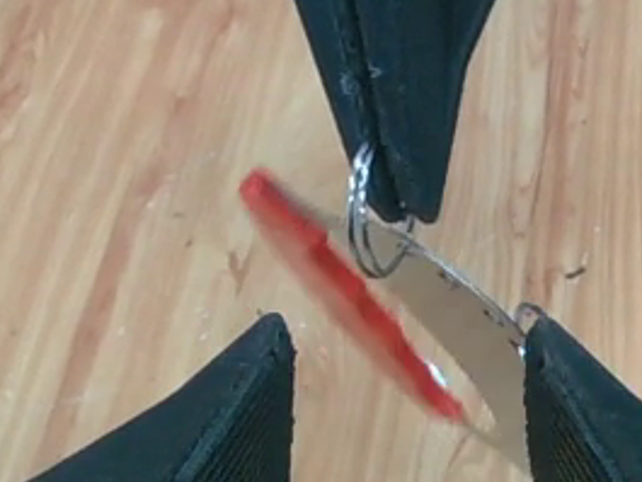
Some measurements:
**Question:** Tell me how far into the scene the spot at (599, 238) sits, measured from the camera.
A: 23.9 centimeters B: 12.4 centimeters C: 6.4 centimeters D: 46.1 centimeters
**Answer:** D

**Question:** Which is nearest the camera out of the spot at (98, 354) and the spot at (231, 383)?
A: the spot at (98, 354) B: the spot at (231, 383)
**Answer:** B

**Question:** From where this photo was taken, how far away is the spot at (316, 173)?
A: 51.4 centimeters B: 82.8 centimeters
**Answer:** A

